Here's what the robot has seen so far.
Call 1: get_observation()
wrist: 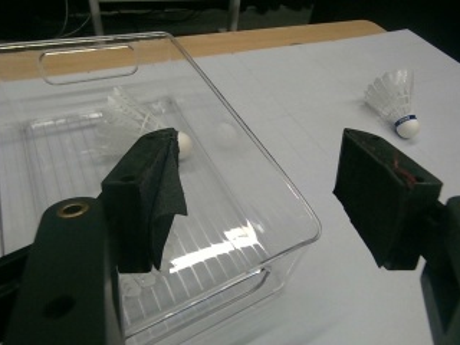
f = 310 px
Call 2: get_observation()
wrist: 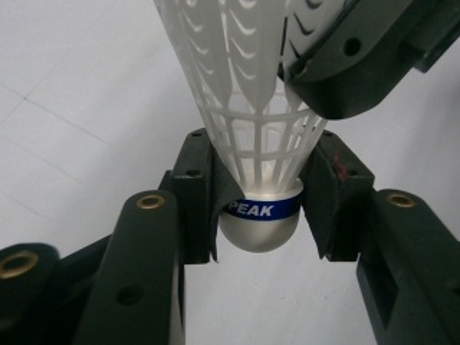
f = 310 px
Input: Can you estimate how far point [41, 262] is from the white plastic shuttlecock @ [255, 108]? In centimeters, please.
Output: The distance from the white plastic shuttlecock @ [255, 108] to point [41, 262] is 5.4 centimeters.
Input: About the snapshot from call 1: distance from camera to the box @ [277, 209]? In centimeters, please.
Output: From the lens, the box @ [277, 209] is about 22.4 centimeters away.
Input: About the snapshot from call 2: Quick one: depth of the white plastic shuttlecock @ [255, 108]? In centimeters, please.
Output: The z-distance from the camera to the white plastic shuttlecock @ [255, 108] is 7.2 centimeters.
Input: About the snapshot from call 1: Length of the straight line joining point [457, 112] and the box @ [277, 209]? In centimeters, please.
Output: The distance of point [457, 112] from the box @ [277, 209] is about 37.7 centimeters.
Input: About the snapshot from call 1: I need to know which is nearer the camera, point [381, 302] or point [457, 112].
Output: Between point [381, 302] and point [457, 112], the one closer to the camera is point [381, 302].
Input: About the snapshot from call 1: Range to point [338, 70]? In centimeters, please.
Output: The distance from the camera to point [338, 70] comes out to 46.5 centimeters.
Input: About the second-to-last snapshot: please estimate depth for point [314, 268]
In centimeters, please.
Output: The camera sees point [314, 268] at a depth of 24.8 centimeters.
